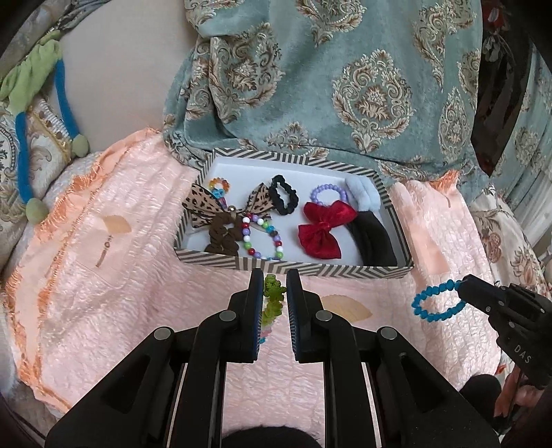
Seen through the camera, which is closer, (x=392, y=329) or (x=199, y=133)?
(x=392, y=329)

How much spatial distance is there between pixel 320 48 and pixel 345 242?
407 mm

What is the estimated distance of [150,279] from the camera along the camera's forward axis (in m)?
0.22

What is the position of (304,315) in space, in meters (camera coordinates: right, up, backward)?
(0.012, -0.036, -0.080)

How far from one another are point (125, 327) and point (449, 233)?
0.60 metres

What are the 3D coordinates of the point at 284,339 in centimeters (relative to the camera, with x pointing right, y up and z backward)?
(1.2, -12.7, -21.4)

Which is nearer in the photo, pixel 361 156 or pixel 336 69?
pixel 336 69

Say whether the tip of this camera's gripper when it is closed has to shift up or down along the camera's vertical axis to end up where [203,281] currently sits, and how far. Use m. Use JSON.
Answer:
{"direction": "down", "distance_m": 0.034}

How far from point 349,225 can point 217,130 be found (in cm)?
34.5

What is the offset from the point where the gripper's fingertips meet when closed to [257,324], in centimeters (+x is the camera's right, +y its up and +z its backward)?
(-0.6, -0.5, 5.2)

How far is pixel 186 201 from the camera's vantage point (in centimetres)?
26.7

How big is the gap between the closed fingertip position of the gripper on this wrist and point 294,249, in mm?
169

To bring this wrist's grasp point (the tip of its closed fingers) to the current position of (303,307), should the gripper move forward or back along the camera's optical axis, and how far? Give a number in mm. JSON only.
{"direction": "back", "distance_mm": 46}

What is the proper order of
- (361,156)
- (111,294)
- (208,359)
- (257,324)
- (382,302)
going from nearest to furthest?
(208,359) < (257,324) < (111,294) < (382,302) < (361,156)

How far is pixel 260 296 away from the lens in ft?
0.31

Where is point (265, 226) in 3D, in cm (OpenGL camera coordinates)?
(-1.1, -0.2, -30.8)

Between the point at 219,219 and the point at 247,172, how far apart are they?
0.15m

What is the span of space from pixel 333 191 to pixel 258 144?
0.606 ft

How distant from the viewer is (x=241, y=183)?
37.2cm

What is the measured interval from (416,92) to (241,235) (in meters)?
0.51

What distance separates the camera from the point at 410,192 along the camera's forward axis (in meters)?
0.43

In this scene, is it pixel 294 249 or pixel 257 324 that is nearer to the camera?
pixel 257 324

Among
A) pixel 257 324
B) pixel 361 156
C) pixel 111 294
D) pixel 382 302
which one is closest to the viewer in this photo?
pixel 257 324

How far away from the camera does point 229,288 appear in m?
0.25

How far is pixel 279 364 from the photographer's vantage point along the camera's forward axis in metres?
0.19

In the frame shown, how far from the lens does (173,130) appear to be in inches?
15.24

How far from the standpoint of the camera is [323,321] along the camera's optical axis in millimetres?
75
